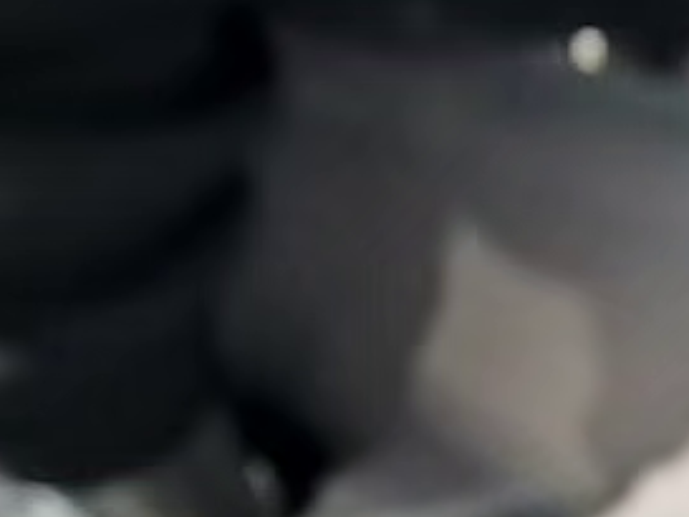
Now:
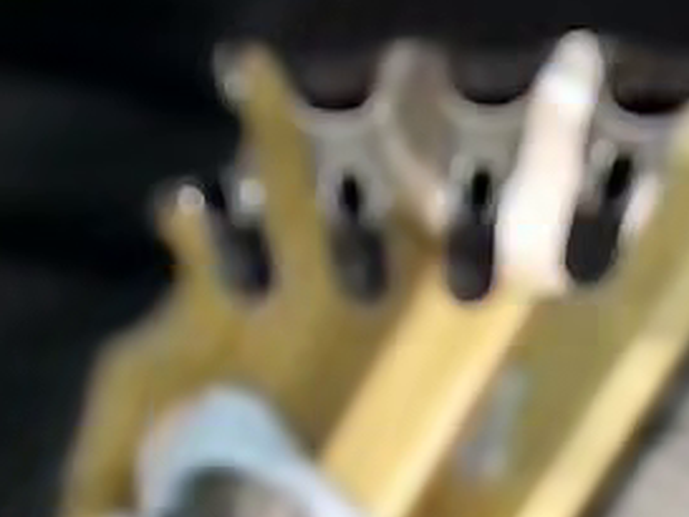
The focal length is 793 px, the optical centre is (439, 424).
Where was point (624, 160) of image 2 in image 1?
on the gripper
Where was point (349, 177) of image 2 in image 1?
moved
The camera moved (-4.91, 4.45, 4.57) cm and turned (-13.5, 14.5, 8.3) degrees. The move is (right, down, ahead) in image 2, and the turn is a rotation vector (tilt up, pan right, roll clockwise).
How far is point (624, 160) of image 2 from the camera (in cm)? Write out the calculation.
In image 1: it moves with the camera, so can't triangulate
Depth ≈ 11.9 cm
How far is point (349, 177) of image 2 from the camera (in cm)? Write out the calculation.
In image 1: it moved, so can't triangulate
Depth ≈ 13.1 cm
